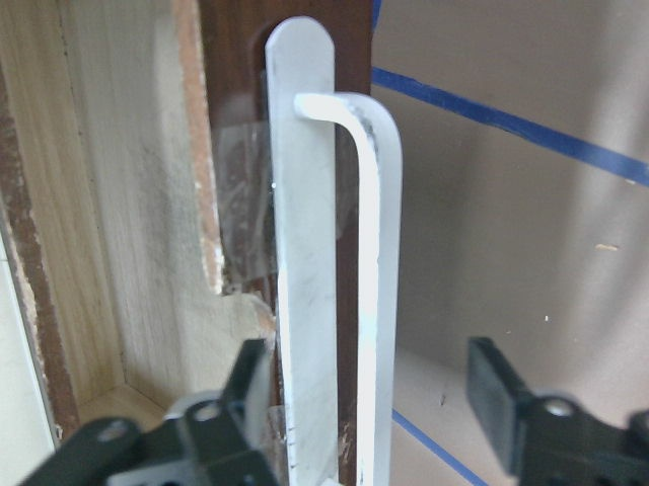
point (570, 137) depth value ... 23.7 cm
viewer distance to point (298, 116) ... 13.9 cm
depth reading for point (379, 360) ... 14.8 cm
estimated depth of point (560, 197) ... 24.8 cm
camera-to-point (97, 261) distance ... 37.1 cm
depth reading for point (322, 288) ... 16.3 cm
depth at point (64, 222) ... 34.8 cm
